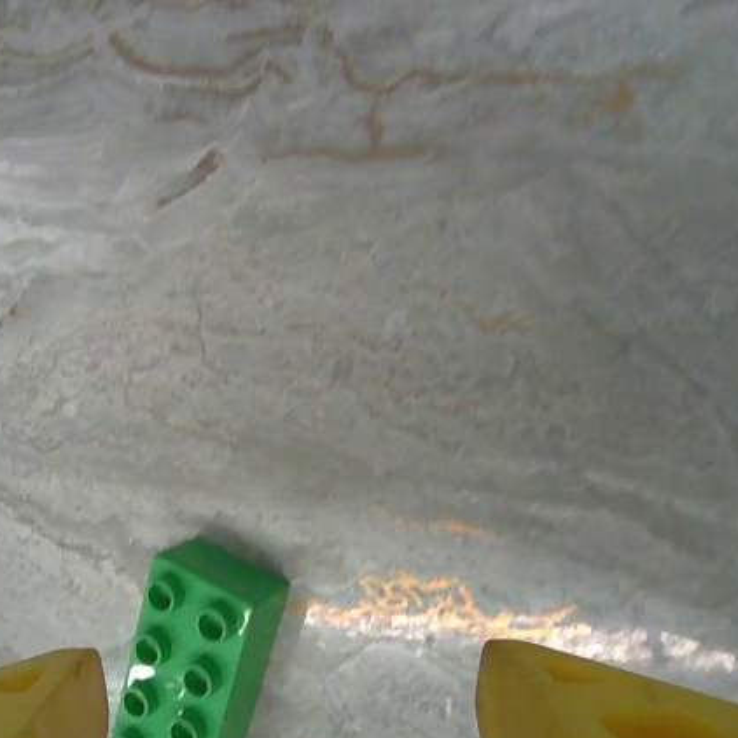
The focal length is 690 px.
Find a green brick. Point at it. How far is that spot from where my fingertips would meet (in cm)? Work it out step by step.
Where the fingertips would meet: pixel (293, 679), depth ~ 9.3 cm
Green brick: pixel (200, 668), depth ~ 16.8 cm
Ahead = object depth - fingertip depth = 16.8 - 9.3 = 7.5 cm
Right of the fingertips ~ -2.2 cm
Down from the fingertips ~ 2.6 cm
Total distance = sqrt(ahead**2 + right**2 + down**2) = sqrt(7.5**2 + (-2.2)**2 + 2.6**2) = 8.2 cm
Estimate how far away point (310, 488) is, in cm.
17.4
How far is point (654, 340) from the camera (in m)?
0.14
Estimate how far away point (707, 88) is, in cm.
12.7
